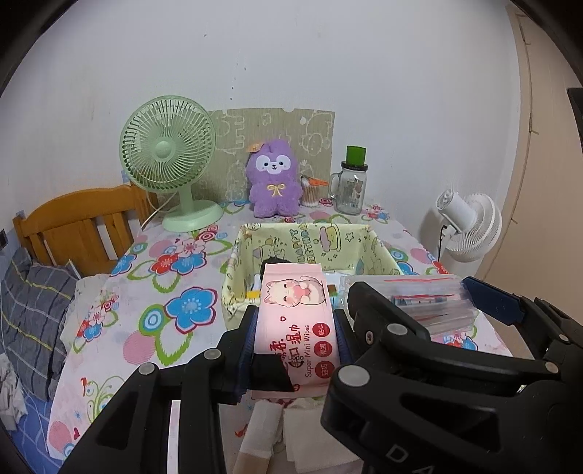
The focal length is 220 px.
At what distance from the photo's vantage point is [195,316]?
29.2 cm

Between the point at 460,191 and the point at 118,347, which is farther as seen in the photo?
the point at 460,191

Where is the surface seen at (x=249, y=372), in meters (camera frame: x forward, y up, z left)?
(0.084, -0.050, 0.018)

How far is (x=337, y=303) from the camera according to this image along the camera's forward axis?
0.657ft

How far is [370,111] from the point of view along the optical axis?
0.57 m

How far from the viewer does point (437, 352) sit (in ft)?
0.16

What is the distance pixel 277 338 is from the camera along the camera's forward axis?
0.10 meters

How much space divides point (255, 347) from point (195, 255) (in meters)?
0.37

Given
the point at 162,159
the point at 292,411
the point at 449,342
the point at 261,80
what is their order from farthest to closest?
the point at 261,80, the point at 162,159, the point at 449,342, the point at 292,411

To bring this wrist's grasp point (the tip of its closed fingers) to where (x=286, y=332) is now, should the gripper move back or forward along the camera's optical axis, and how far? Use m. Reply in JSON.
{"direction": "back", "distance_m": 0.027}

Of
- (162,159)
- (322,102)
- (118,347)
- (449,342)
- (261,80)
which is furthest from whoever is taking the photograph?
(322,102)

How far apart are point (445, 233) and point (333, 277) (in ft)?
1.96

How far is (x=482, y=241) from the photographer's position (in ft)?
1.81

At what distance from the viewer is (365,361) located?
0.06 metres

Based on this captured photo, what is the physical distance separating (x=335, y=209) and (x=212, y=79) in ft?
1.72

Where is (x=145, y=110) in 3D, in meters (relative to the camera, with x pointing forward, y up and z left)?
(0.295, 0.279, 0.288)

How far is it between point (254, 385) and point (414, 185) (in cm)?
86.0

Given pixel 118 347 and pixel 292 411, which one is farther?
pixel 118 347

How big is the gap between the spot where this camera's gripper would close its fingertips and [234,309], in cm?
7.9

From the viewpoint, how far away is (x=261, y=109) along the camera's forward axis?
1.733ft

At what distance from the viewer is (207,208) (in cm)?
55.9

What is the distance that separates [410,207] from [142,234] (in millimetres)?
905

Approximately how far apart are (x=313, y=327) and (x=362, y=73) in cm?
72.5

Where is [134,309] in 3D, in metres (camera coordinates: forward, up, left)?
(0.286, -0.088, 0.256)

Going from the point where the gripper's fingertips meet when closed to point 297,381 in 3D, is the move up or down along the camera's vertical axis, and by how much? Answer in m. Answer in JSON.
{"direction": "down", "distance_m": 0.022}

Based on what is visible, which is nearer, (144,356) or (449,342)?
(144,356)

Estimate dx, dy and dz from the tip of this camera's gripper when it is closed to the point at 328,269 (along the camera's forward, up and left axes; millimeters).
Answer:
(228, 10, -57)
